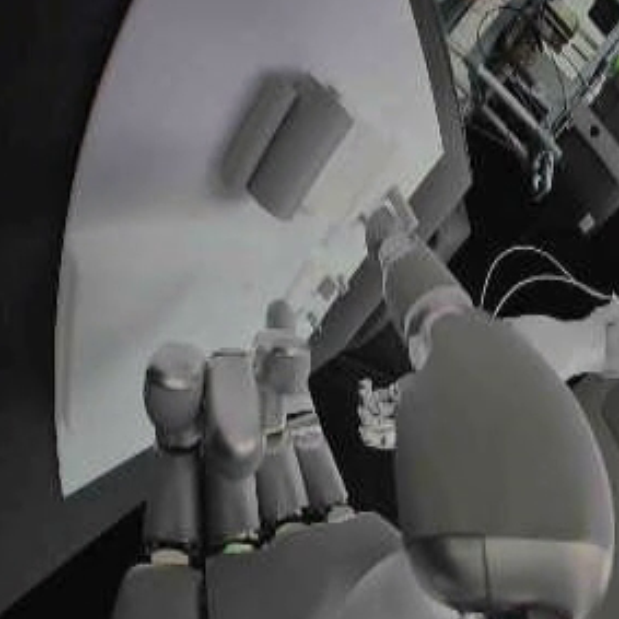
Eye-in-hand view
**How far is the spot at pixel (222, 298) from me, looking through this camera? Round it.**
About 0.22 m

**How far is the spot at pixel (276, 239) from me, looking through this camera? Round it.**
About 0.23 m

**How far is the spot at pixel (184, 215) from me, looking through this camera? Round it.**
About 0.15 m

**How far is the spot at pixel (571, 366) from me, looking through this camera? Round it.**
About 0.38 m

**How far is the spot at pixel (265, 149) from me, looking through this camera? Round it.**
About 0.15 m

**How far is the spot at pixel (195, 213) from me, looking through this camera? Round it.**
About 0.15 m

